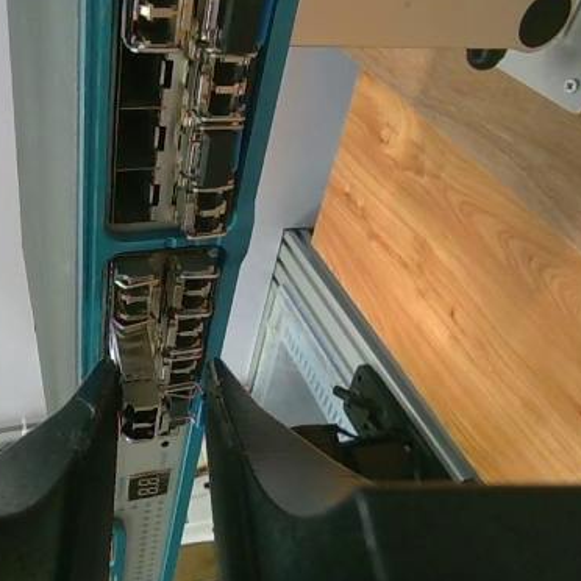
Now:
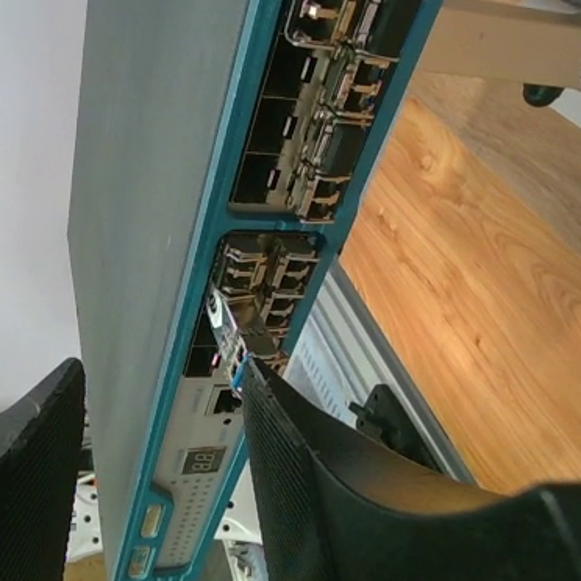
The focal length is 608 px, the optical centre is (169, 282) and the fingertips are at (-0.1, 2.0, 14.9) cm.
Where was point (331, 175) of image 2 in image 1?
[209, 186]
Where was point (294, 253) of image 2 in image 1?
[189, 271]
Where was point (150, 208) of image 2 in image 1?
[54, 230]
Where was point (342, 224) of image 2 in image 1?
[240, 233]
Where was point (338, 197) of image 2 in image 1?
[226, 207]
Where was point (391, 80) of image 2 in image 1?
[261, 75]
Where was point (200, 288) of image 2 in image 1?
[98, 316]
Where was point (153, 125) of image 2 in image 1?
[46, 143]
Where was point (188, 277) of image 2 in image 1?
[81, 308]
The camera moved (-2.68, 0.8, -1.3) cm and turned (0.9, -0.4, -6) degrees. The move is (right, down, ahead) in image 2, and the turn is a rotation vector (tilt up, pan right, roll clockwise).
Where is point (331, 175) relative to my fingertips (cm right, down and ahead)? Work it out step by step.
Match in image 1: (209, 186)
Lens distortion: small
Without the rotation = (209, 186) rotated by (-0.9, 0.4, 6) degrees = (222, 201)
Disparity in x = 222 - 331 = -109 px
Pixels from centre = 222 - 169 = 53 px
Depth = (focal length × move right - pixels from centre × move ahead) / disparity = (608 × (-2.68) - 53 × (-1.3)) / (-109) = (-1629.44 - (-68.9)) / (-109) = -1560.54 / (-109) = 14.3 cm
Right of the camera = (x - centre x) × depth / focal length = (331 - 169) × 14.3 / 608 = 3.8 cm
Down from the camera = (y - centre y) × depth / focal length = (175 - 282) × 14.3 / 608 = -2.5 cm
Offset = (right, down, depth) - fingertips = (3.8, -2.5, 14.3) - (-0.1, 2.0, 14.9) = (3.9, -4.5, -0.6) cm
Between the fingers? no
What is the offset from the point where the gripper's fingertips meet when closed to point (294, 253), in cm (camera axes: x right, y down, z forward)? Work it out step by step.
Match in image 1: (189, 271)
Lens distortion: small
Without the rotation = (189, 271) rotated by (-0.9, 0.4, 6) degrees = (194, 283)
Disparity in x = 194 - 294 = -100 px
Pixels from centre = 194 - 169 = 25 px
Depth = (focal length × move right - pixels from centre × move ahead) / disparity = (608 × (-2.68) - 25 × (-1.3)) / (-100) = (-1629.44 - (-32.5)) / (-100) = -1596.94 / (-100) = 16.0 cm
Right of the camera = (x - centre x) × depth / focal length = (294 - 169) × 16.0 / 608 = 3.3 cm
Down from the camera = (y - centre y) × depth / focal length = (253 - 282) × 16.0 / 608 = -0.8 cm
Offset = (right, down, depth) - fingertips = (3.3, -0.8, 16.0) - (-0.1, 2.0, 14.9) = (3.4, -2.8, 1.1) cm
Between the fingers? no
